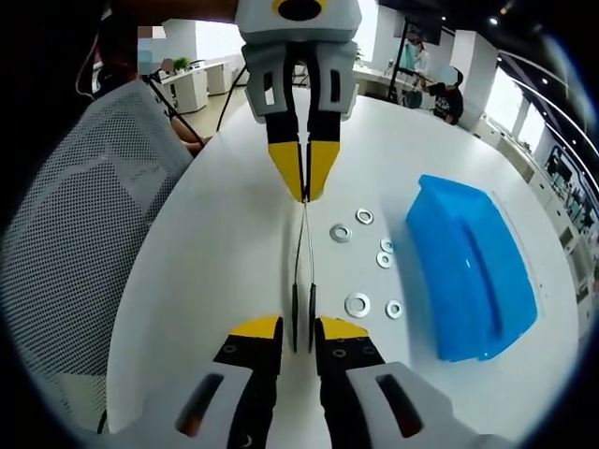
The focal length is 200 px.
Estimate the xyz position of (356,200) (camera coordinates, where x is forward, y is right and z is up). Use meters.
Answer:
(0.204, 0.058, 0.030)

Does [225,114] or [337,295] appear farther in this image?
[225,114]

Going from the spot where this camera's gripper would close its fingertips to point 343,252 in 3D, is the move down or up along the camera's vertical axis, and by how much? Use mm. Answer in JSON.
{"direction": "up", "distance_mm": 42}

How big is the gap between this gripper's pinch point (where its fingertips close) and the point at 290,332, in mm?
15

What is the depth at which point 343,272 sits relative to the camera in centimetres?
15.2

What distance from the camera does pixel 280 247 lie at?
0.533ft

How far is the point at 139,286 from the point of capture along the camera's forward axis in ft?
0.408

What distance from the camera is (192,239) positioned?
16.0 cm

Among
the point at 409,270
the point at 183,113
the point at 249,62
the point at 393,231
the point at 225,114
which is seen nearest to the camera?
the point at 249,62

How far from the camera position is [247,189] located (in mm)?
204

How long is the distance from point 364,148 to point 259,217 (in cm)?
20.8

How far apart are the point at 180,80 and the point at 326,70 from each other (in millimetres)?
3441

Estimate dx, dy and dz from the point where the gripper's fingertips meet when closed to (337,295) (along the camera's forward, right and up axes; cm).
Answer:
(1.4, 2.3, 1.2)

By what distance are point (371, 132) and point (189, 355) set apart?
0.416m

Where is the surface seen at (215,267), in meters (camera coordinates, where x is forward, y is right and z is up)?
(0.146, -0.069, -0.031)

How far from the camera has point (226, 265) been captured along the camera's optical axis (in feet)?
0.486

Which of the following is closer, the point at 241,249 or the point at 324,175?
the point at 324,175

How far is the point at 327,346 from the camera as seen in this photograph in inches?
2.85

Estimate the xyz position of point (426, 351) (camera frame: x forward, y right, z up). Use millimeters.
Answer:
(109, 97, -96)

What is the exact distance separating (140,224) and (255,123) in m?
0.262

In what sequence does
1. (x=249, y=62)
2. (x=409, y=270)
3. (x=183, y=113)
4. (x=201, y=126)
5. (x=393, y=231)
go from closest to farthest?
(x=249, y=62), (x=409, y=270), (x=393, y=231), (x=201, y=126), (x=183, y=113)

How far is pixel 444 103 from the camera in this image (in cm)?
128.9

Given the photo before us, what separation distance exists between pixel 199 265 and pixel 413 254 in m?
0.190

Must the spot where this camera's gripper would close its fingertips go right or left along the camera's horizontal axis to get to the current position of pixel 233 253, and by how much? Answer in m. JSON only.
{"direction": "left", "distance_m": 0.060}

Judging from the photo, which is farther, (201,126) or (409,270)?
(201,126)

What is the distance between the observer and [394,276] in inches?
5.95

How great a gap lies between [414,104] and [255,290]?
250.0 centimetres
